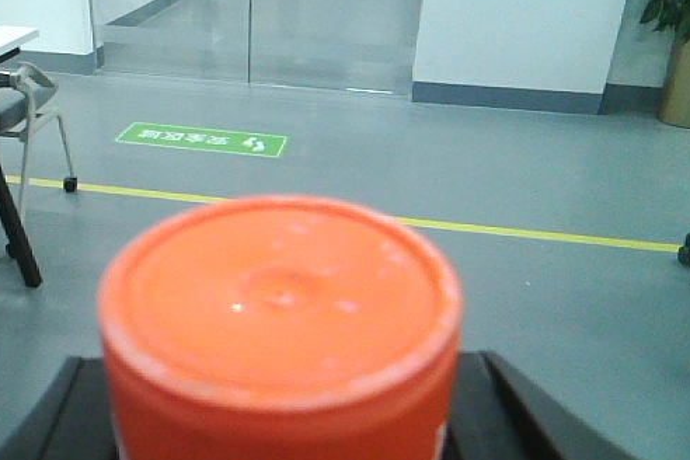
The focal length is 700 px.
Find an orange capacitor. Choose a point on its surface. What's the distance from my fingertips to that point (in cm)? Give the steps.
Where the fingertips would meet: pixel (273, 383), depth ≈ 12.0 cm
Orange capacitor: pixel (281, 306), depth ≈ 8.4 cm
Forward = object depth − fingertip depth = 8.4 − 12.0 = -3.6 cm
Right of the fingertips ≈ 0.1 cm
Down from the fingertips ≈ -1.8 cm
Straight-line distance = √(forward² + right² + down²) = √((-3.6)² + 0.1² + (-1.8)²) = 4.0 cm
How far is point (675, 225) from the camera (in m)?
2.538
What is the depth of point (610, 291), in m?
2.115
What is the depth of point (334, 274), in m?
0.090
